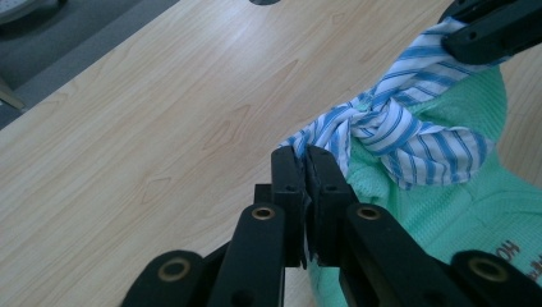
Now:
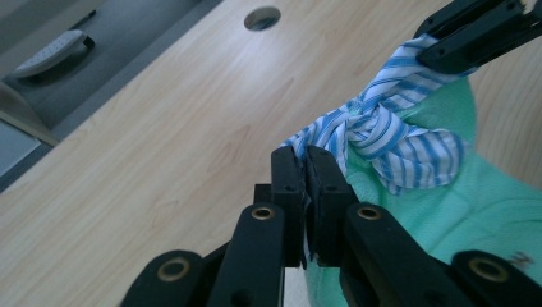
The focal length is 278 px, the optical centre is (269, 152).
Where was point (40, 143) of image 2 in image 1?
[1, 104]
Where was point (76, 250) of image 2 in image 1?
[54, 223]
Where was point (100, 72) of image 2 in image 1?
[73, 31]
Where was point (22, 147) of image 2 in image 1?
out of view
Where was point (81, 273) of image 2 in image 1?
[60, 247]
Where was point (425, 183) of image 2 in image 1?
[439, 180]
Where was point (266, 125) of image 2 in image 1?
[267, 106]
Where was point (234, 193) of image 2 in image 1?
[231, 174]
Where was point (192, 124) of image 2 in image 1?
[187, 98]
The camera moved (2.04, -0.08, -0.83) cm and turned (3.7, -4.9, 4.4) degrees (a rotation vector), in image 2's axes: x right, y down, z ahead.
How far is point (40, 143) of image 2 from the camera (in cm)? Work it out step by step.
Same point in image 1: (1, 104)
Lens distortion: small
Corrected for the turn = (1, 104) rotated by (-3.7, 4.9, -4.4) degrees = (43, 143)
Parallax in x = 43 - 40 = 3 px, too small to triangulate
Depth: about 108.5 cm
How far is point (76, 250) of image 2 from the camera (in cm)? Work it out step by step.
Same point in image 1: (54, 223)
Lens distortion: small
Corrected for the turn = (54, 223) rotated by (-3.7, 4.9, -4.4) degrees = (92, 253)
Parallax in x = 92 - 76 = 16 px
Pixels from centre = 92 - 269 = -177 px
Depth = (focal length * move right - pixels from centre * move ahead) / parallax = (278 * 2.04 - (-177) * (-0.83)) / 16 = (567.12 - 146.91) / 16 = 420.21 / 16 = 26.3 cm
